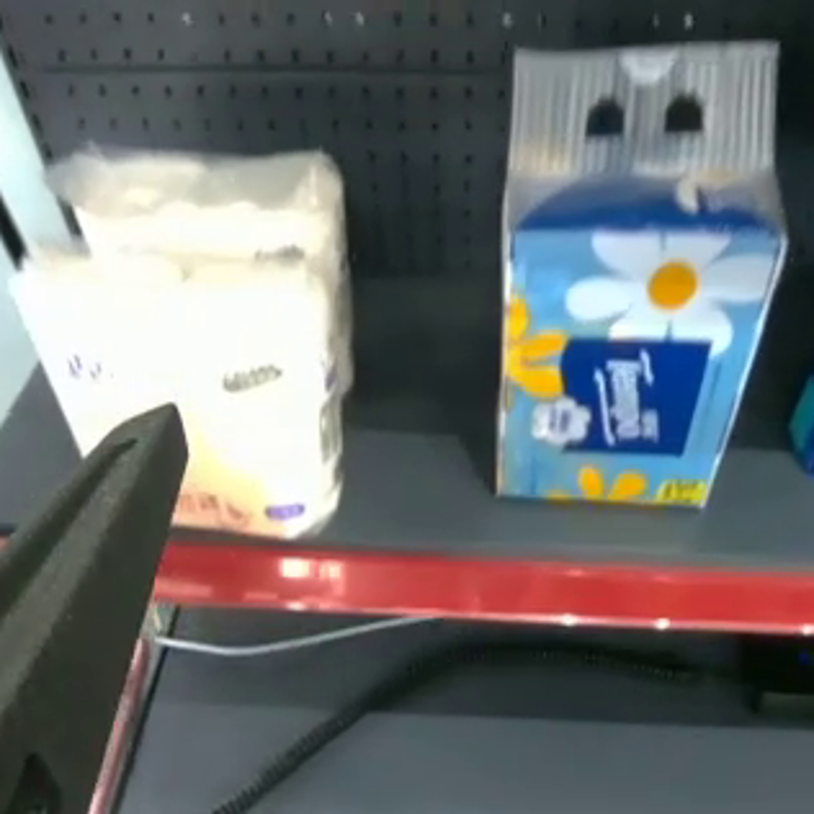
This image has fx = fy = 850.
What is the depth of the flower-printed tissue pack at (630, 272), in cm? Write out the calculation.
Real size: about 13.3 cm
Opposite edges: (505, 270), (775, 276)
Apparent size = sqrt((775 - 505)^2 + (276 - 270)^2) = 270 px
Distance = focal length * real size / apparent size = 850 * 13.3 / 270 = 41.9 cm
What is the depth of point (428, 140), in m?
0.62
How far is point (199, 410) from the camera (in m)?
0.46
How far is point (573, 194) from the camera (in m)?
0.42
